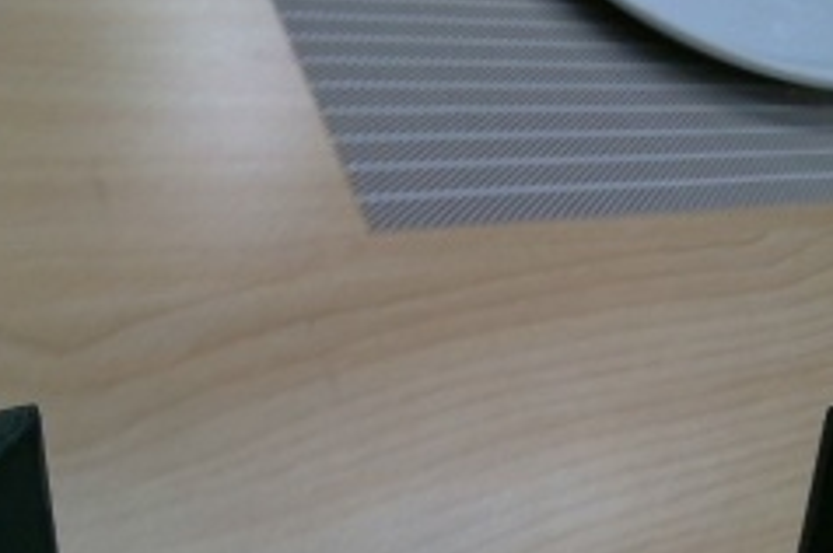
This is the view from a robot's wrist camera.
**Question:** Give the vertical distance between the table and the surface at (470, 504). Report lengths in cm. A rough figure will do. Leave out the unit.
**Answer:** 0

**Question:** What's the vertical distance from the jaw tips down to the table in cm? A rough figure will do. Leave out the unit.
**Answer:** 5

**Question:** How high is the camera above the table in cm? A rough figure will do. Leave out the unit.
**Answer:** 15

